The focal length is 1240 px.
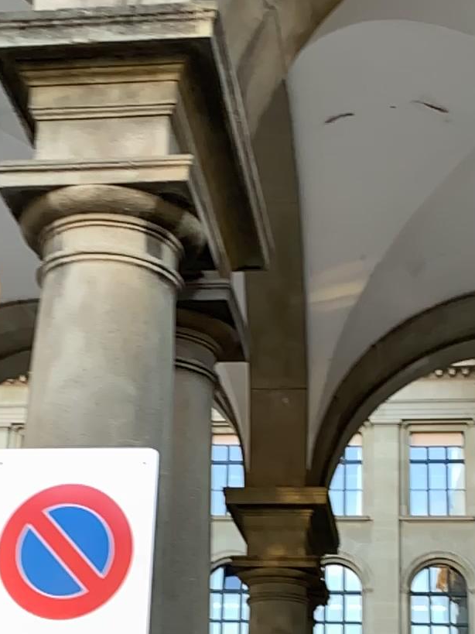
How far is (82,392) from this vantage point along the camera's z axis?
296cm

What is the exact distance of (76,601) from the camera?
267 cm

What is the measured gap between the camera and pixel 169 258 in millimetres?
3180

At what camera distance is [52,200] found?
3.12m

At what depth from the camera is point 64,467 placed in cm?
281

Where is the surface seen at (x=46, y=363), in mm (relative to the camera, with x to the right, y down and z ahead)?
(-460, 113, 2985)

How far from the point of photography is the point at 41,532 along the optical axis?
2.72 metres

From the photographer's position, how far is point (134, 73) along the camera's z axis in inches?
129

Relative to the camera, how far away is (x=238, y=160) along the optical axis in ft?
13.0

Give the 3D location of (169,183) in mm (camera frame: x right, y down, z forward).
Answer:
(-171, -330, 3134)

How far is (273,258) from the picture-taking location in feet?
13.5
